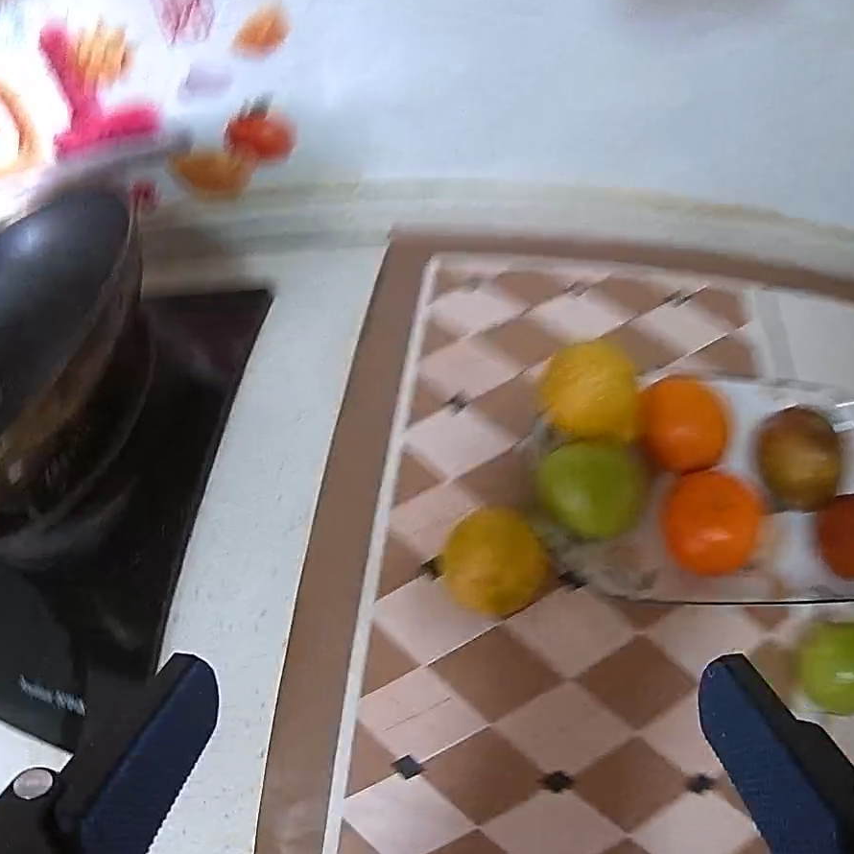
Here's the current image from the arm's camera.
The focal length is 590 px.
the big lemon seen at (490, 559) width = 5.5 cm
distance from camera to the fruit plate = 33.5 cm
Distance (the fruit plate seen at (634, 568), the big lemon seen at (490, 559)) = 9.3 cm
